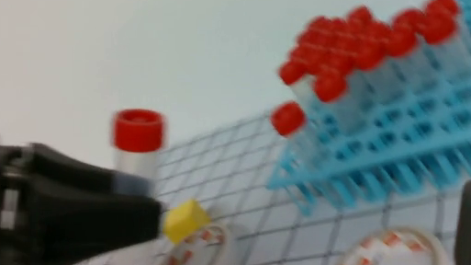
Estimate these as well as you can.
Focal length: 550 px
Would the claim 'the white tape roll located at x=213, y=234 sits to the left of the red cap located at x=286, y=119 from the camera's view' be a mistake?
no
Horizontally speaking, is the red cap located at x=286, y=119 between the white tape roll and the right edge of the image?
yes
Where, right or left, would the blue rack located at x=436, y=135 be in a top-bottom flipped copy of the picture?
right
